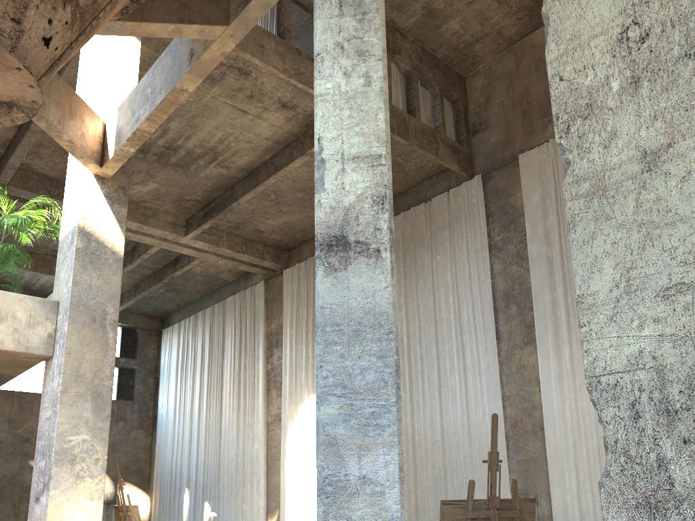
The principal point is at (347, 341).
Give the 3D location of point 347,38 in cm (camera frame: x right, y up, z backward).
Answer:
(0, 136, -268)

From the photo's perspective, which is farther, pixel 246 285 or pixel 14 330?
pixel 246 285

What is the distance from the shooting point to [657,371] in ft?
6.88

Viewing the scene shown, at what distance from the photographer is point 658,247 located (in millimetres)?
2164

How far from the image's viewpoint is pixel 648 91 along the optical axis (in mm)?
2283

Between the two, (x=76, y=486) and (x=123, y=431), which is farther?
(x=123, y=431)

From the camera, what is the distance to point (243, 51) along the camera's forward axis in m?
9.94

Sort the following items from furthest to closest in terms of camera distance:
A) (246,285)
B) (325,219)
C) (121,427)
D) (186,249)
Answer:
(121,427) > (246,285) > (186,249) > (325,219)

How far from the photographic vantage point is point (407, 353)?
1444 cm

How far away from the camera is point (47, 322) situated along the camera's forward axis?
7.35 metres

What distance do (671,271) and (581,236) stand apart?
389 millimetres

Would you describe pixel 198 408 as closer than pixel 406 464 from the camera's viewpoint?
No

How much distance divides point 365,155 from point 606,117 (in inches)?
38.6

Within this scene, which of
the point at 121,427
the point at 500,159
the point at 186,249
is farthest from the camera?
the point at 121,427

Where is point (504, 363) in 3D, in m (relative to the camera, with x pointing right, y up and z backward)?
(3.31, -0.48, -12.55)

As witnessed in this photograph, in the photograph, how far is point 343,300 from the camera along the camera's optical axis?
2361mm

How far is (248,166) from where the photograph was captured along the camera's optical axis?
14385mm

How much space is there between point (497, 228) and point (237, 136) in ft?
20.0

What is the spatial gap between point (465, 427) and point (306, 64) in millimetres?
7892

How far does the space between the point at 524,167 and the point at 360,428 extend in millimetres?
11852

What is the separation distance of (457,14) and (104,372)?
10.7 metres

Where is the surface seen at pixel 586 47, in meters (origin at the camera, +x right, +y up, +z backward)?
(1.01, 1.24, -2.52)

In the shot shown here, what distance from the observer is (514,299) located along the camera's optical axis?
41.4ft
